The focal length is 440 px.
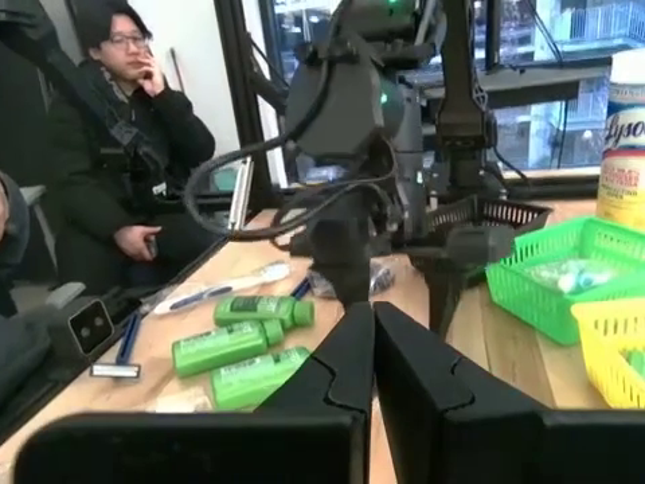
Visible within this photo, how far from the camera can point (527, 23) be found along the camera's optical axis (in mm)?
3091

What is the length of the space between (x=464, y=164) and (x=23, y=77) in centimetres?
269.0

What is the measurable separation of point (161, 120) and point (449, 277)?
1526mm

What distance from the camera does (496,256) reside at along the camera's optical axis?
295 millimetres

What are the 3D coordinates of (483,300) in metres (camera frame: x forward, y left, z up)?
(0.449, -0.168, -0.061)

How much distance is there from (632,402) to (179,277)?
1.662ft

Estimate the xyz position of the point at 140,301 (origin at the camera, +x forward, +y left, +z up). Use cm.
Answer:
(52.2, 21.5, -7.1)

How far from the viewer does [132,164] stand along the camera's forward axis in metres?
0.869

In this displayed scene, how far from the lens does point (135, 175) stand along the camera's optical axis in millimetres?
889

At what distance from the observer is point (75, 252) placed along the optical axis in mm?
1485

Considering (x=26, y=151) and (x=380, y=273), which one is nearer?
(x=380, y=273)

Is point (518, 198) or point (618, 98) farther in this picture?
point (518, 198)

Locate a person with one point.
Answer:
(140, 121)

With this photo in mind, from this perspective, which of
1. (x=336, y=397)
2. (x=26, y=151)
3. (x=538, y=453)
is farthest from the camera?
(x=26, y=151)

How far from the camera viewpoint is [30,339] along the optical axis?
25.45 inches

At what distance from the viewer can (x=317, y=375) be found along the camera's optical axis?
67 mm

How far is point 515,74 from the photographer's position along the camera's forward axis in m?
1.305

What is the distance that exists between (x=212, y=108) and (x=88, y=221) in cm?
211.6
